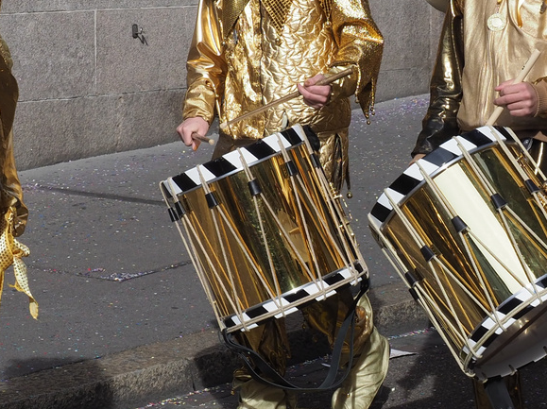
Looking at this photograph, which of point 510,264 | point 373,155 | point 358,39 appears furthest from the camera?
point 373,155

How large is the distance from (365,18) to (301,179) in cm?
80

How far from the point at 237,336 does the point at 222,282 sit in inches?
10.6

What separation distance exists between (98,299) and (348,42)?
6.79ft

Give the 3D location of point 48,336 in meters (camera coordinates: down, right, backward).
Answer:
(0.49, -0.83, -6.64)

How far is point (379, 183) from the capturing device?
371 inches

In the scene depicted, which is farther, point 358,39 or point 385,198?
point 358,39

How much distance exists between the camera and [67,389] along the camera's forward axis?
5916 mm

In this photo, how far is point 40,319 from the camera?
685 cm

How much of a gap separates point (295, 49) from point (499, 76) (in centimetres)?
76

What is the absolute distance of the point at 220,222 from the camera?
5.08 m

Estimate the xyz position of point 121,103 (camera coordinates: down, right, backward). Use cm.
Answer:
(-62, -93, -1087)

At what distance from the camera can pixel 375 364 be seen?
591 centimetres

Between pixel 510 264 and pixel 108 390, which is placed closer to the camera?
pixel 510 264

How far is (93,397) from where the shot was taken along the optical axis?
19.7 ft

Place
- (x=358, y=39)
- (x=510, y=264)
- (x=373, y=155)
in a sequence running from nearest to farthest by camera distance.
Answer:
(x=510, y=264) → (x=358, y=39) → (x=373, y=155)

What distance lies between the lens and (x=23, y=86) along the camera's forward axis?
33.8ft

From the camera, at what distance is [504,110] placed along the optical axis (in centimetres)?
515

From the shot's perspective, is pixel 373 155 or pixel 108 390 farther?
pixel 373 155

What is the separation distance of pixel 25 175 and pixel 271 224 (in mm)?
5387

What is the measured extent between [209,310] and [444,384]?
1.18 metres

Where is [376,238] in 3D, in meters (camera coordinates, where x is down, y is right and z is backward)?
(0.09, 0.28, -4.75)

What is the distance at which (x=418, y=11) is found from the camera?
12766mm
